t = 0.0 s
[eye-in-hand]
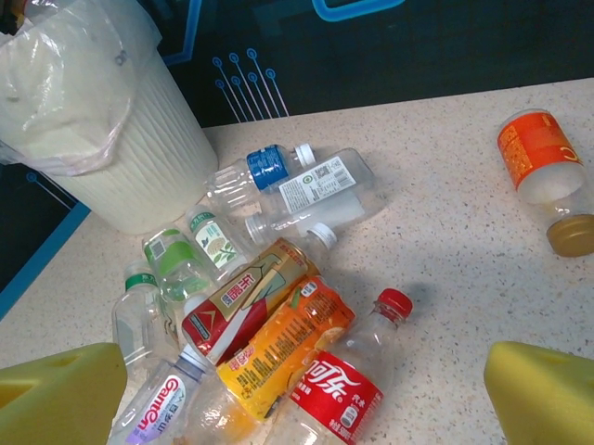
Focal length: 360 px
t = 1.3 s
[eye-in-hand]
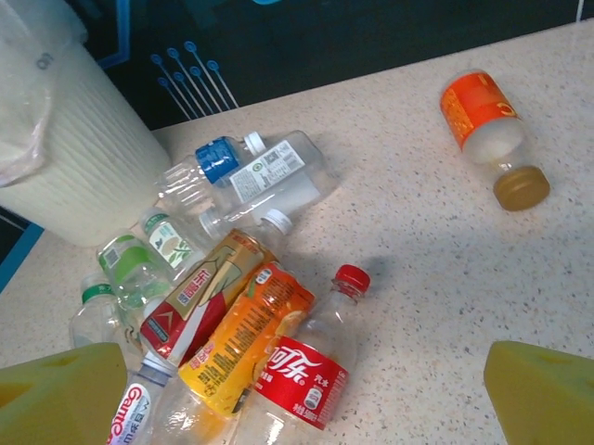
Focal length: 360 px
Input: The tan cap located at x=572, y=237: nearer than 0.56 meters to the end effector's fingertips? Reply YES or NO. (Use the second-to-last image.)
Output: YES
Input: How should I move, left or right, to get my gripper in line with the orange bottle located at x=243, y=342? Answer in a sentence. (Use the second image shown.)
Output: I'm going with left.
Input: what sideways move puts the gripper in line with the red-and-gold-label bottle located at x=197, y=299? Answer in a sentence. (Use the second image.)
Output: I'd say 0.096 meters to the left.
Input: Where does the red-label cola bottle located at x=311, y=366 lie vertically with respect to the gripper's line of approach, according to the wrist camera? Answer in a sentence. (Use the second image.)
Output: Offset is 0.134 meters down.
